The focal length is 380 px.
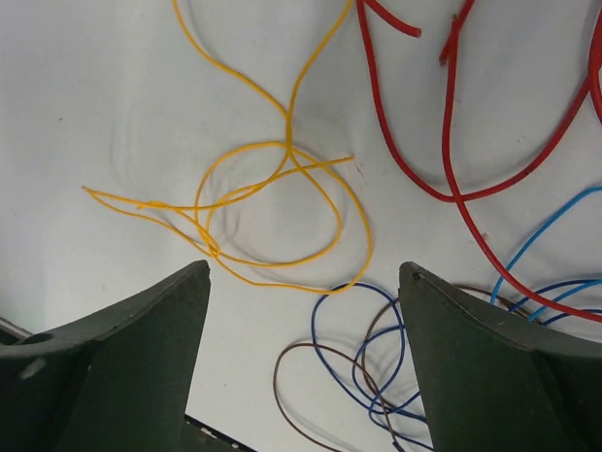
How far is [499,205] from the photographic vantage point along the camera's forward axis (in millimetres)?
177

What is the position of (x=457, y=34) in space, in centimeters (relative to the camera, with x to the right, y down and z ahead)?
(6.4, -7.9, 15.4)

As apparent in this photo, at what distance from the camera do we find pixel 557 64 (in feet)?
0.489

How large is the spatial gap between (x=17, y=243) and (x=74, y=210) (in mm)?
77

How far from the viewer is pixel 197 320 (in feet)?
0.438

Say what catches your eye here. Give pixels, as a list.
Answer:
- orange wire (287, 136)
- red wire (457, 196)

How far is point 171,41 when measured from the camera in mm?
195

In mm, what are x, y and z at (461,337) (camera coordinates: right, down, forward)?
(38, 26, 89)

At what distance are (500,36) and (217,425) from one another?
1.074 feet

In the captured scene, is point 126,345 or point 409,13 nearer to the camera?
point 126,345

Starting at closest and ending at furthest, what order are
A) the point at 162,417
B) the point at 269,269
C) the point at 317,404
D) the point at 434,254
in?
the point at 162,417, the point at 434,254, the point at 269,269, the point at 317,404

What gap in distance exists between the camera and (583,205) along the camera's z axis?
0.166 m

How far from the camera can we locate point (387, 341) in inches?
8.95

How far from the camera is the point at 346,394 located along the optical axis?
255 millimetres

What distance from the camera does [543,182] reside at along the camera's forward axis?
16.7 centimetres

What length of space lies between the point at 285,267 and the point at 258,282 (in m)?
0.023

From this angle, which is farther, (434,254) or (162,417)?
(434,254)

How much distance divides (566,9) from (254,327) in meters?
0.231
